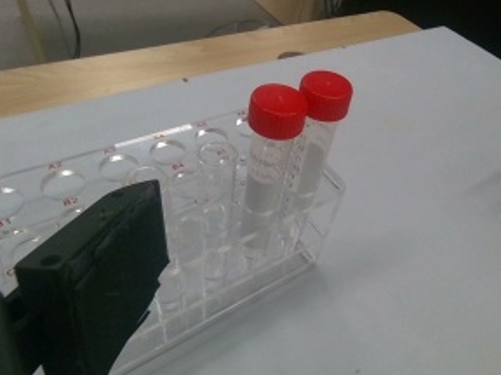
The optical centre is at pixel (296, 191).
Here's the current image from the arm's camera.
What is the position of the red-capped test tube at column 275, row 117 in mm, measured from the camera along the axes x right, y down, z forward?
-7, -26, 131
